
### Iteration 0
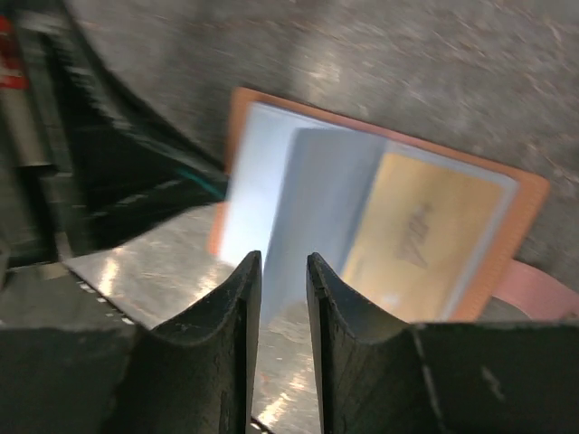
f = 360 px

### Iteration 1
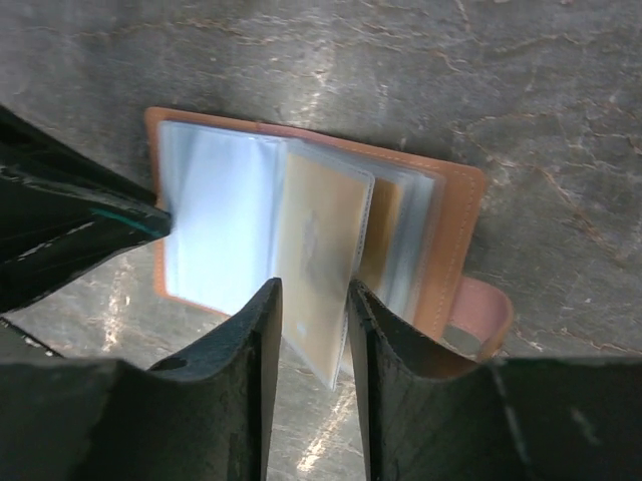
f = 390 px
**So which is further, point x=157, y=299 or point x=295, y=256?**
point x=157, y=299

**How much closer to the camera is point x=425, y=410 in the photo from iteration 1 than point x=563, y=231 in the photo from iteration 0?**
11.2 cm


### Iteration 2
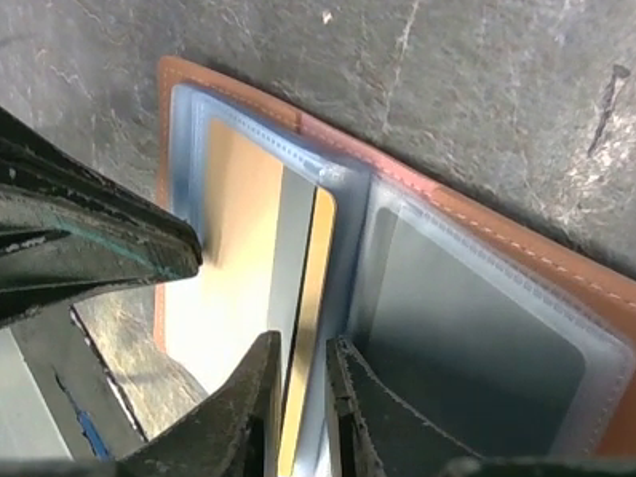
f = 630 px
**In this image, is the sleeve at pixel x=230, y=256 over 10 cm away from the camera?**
yep

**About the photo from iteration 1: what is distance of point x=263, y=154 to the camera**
17.8 cm

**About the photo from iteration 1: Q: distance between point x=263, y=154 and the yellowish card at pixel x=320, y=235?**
4.6 cm

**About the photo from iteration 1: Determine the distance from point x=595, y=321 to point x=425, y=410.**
15.5 cm

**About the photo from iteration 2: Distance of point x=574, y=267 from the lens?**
10.1 cm

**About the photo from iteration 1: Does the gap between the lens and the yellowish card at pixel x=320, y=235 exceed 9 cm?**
yep

